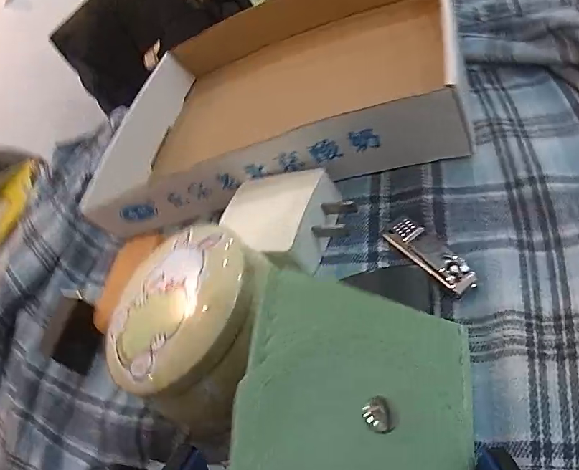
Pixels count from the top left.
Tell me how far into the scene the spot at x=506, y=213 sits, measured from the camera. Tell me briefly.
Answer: Estimated at 15.5 cm.
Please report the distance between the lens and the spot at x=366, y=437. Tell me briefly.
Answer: 10.0 cm, roughly.
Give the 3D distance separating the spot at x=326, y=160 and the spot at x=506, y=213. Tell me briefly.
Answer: I'd say 8.3 cm.
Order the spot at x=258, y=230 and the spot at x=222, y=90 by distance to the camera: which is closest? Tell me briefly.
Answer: Looks like the spot at x=258, y=230.
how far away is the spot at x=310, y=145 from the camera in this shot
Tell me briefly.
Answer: Close to 19.4 cm.
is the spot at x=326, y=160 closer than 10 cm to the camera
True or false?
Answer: false
